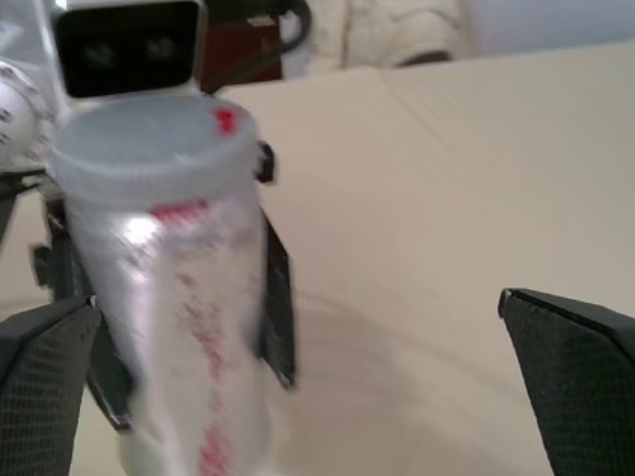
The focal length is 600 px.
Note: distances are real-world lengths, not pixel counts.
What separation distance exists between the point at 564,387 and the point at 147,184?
9.0 cm

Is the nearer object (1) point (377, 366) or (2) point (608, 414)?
(2) point (608, 414)

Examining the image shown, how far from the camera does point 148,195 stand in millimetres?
129

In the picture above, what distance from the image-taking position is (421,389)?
32.4cm

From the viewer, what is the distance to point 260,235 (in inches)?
6.22

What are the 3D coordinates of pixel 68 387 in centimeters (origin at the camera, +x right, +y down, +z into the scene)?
(-3.7, 2.2, 8.3)

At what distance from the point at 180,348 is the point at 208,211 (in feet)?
0.118

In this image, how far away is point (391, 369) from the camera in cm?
33.7

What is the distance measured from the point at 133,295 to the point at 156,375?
23 millimetres

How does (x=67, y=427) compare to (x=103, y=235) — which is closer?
(x=67, y=427)

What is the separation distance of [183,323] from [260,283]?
2.7 centimetres

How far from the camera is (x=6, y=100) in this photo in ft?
0.758

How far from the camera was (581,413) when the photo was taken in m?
0.083

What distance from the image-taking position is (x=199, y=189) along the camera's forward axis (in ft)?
0.438

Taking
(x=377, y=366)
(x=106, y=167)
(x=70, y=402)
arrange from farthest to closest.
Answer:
(x=377, y=366), (x=106, y=167), (x=70, y=402)

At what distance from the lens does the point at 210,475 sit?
16.3 cm

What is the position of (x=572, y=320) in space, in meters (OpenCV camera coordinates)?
(0.036, 0.012, 0.087)

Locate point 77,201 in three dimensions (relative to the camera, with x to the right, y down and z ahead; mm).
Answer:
(-57, -9, 135)

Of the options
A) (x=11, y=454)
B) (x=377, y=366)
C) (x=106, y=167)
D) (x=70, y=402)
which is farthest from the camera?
(x=377, y=366)

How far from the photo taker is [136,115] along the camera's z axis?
15.3 centimetres

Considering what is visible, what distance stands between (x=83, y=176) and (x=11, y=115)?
132 mm

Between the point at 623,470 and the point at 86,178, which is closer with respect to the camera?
the point at 623,470
